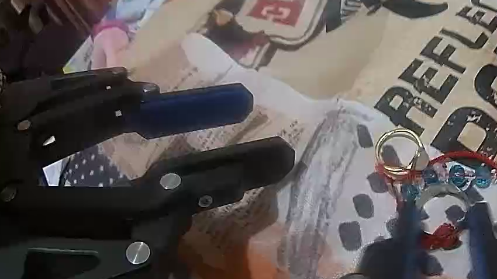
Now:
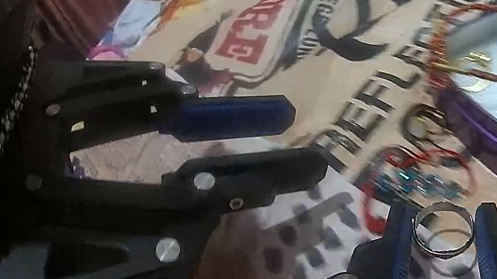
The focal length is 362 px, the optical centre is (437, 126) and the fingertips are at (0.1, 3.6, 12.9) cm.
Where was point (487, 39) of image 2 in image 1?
out of view
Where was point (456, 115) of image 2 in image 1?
out of view
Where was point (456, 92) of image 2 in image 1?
out of view
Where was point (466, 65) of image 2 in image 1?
out of view
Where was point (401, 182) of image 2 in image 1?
[482, 143]
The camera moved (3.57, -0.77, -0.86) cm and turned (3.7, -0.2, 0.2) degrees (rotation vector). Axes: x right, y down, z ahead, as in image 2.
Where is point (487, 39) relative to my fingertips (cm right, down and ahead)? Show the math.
Same point in image 1: out of view, so can't triangulate
Depth by eye ≈ 18.3 cm
Right of the camera = (x − centre x) × depth / focal length = (487 − 437) × 18.3 / 362 = 2.5 cm
Down from the camera = (y − centre y) × depth / focal length = (39 − 126) × 18.3 / 362 = -4.4 cm
Offset = (right, down, depth) − fingertips = (2.5, -4.4, 18.3) − (0.1, 3.6, 12.9) = (2.4, -8.0, 5.4) cm
Between the fingers? no
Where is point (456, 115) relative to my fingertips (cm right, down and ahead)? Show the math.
Same point in image 1: out of view, so can't triangulate
Depth by eye ≈ 16.5 cm
Right of the camera = (x − centre x) × depth / focal length = (456 − 437) × 16.5 / 362 = 0.9 cm
Down from the camera = (y − centre y) × depth / focal length = (115 − 126) × 16.5 / 362 = -0.5 cm
Offset = (right, down, depth) − fingertips = (0.9, -0.5, 16.5) − (0.1, 3.6, 12.9) = (0.8, -4.1, 3.6) cm
Between the fingers? no
